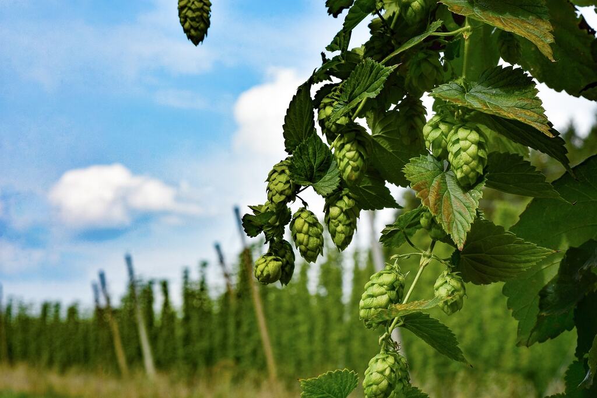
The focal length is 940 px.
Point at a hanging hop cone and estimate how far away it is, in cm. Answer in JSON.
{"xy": [467, 153], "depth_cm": 57.3}
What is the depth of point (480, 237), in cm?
60.5
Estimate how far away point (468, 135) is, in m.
0.574
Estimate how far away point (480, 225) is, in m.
0.598
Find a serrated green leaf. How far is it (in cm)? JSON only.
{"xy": [499, 96], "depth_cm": 59.0}
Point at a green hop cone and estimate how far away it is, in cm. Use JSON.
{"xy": [380, 293], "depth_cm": 59.5}
